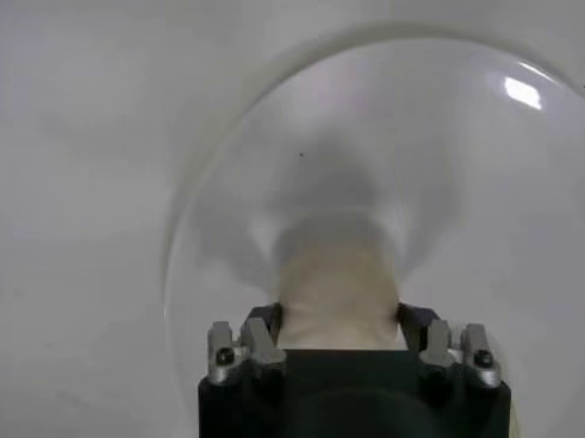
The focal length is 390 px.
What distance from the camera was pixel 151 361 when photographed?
9.80 inches

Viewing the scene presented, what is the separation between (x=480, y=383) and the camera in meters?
0.14

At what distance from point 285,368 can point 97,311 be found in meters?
0.15

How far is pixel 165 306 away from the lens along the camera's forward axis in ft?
0.77

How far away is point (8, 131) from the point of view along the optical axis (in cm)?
24.6

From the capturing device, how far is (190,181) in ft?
0.82

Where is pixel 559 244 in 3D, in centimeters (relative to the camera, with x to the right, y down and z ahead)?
(18.1, 1.7, 25.0)

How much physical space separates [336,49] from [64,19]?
0.545ft

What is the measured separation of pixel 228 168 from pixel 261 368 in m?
0.12

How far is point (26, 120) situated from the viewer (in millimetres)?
246

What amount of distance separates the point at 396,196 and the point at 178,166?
5.48 inches

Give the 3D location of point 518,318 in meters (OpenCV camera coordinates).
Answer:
(0.155, 0.068, 0.253)

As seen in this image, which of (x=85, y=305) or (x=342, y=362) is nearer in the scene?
(x=342, y=362)

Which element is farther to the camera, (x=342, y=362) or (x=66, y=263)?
(x=66, y=263)

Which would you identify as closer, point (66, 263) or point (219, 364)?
point (219, 364)

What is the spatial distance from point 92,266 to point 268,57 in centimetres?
16.9

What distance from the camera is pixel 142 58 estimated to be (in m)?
0.25

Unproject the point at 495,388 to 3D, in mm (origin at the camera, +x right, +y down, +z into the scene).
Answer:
(75, 63, 138)

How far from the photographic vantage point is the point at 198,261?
0.23m

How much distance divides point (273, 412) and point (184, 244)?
0.13m

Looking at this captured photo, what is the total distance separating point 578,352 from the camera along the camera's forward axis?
0.25 meters
